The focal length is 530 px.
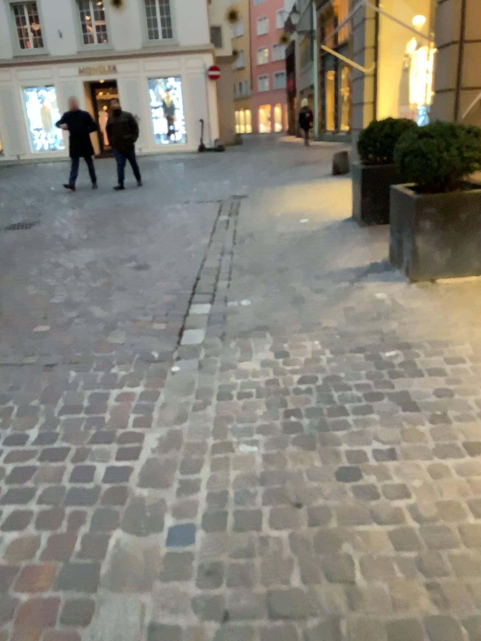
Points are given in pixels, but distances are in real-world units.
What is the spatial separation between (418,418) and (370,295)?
1544mm

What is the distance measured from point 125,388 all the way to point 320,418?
977 millimetres

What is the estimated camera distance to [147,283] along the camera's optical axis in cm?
417

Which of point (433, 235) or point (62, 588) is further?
point (433, 235)

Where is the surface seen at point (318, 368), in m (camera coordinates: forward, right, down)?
(2.64, 0.39, 0.27)

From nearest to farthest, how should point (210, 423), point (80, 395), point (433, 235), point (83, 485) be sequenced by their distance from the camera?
point (83, 485)
point (210, 423)
point (80, 395)
point (433, 235)

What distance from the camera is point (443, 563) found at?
1.48 metres

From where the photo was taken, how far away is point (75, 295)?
397cm

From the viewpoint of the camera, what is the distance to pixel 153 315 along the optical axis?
350 centimetres

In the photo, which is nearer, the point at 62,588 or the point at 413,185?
the point at 62,588

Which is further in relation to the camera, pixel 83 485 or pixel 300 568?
pixel 83 485

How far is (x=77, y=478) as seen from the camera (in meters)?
1.94

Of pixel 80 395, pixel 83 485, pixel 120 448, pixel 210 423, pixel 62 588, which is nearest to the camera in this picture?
pixel 62 588

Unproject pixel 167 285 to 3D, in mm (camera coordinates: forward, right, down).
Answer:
(4094, -555, -218)

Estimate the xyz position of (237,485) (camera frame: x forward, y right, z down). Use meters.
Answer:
(1.85, 0.00, 0.61)

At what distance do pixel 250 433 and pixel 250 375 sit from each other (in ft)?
1.67

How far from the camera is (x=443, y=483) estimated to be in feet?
5.84

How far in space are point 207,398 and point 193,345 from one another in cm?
63

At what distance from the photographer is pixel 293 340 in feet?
9.78

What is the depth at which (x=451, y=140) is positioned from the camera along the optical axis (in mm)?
3521

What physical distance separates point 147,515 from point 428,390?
4.36ft

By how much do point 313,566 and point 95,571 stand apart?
635mm

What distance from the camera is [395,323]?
3.09m
